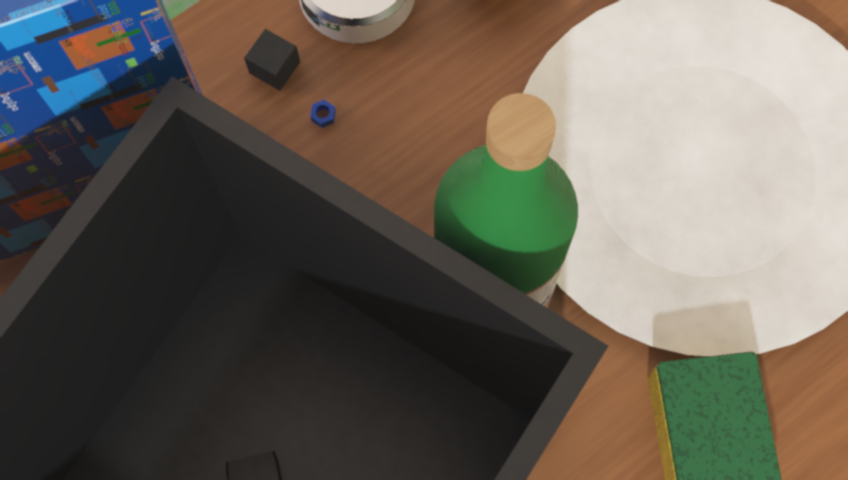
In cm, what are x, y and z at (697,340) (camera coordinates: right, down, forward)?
(17.8, 6.5, 79.7)

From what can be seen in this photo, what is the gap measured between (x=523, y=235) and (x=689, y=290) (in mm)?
246

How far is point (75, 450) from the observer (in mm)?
773

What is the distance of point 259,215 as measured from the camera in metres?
0.738

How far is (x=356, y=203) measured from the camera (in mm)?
608

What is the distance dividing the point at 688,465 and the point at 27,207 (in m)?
0.440

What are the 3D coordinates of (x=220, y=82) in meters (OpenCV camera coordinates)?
(-0.144, -0.112, 0.868)

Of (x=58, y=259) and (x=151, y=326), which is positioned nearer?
(x=58, y=259)

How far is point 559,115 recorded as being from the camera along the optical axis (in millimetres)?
847

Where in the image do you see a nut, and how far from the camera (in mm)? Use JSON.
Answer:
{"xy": [319, 107], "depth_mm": 856}

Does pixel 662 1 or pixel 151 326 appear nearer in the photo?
pixel 151 326

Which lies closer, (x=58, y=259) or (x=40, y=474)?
(x=58, y=259)

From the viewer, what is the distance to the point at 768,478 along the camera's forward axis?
0.743 meters

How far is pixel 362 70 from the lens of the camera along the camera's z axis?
2.854 feet

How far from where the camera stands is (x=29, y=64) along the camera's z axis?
0.615 meters

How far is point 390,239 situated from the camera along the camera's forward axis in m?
0.602

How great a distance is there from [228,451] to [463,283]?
0.267m

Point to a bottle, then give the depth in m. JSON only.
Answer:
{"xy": [511, 200], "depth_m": 0.581}

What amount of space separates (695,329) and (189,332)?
1.094 feet
